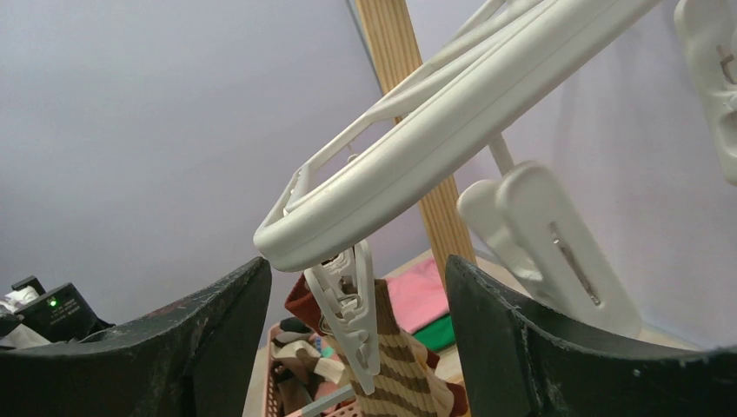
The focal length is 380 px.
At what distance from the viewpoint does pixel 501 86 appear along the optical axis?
0.07m

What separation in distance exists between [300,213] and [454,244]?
1.277ft

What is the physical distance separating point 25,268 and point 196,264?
32.9 cm

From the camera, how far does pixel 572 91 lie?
51.3 centimetres

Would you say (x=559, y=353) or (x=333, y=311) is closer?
(x=559, y=353)

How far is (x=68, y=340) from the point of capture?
0.41 metres

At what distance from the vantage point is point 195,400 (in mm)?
81

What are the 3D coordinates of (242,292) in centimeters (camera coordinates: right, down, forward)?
(-3.7, 2.4, 11.0)

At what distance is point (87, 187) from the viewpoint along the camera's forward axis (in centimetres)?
78.7

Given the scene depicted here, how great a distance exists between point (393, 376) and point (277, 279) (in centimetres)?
76.5

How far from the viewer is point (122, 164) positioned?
80.1 cm

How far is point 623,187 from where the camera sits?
0.50 metres

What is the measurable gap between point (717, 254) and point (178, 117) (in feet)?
3.10

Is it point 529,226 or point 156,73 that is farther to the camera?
point 156,73

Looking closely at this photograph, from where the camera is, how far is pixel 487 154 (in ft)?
2.43

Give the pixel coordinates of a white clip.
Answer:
(352, 307)

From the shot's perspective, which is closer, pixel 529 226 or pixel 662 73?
pixel 529 226

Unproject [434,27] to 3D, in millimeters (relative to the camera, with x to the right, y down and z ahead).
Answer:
(129, -362, 736)
